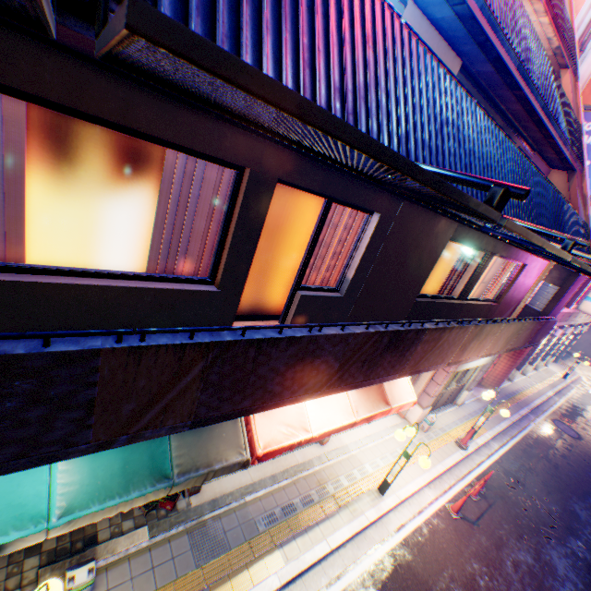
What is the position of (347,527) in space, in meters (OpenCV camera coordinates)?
(1.26, 5.60, 7.12)

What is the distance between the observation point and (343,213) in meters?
5.11

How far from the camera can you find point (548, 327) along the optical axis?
11.2 meters

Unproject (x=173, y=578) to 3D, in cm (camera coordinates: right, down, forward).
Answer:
(-219, 505, 528)

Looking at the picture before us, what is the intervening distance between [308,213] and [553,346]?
1001 inches

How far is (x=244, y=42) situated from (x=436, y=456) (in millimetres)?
12314

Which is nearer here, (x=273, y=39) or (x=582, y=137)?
(x=273, y=39)

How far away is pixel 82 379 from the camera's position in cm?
227

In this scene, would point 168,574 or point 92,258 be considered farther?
point 168,574

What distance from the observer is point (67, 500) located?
347 centimetres

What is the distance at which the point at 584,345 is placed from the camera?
3169 cm

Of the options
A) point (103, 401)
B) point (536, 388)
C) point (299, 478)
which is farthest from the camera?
point (536, 388)

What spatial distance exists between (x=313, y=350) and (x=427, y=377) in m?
8.76

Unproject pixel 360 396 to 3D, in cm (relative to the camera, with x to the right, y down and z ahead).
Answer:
(155, 241, 705)

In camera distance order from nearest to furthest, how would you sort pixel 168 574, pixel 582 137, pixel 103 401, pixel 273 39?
pixel 273 39 < pixel 103 401 < pixel 168 574 < pixel 582 137

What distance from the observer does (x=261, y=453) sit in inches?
196

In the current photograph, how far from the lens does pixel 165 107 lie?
2777 millimetres

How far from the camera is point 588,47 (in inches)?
536

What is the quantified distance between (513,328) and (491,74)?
6.52m

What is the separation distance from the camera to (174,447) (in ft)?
14.1

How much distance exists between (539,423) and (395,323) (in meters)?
16.9

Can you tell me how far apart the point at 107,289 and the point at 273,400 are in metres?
2.37

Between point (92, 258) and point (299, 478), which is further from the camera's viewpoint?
point (299, 478)
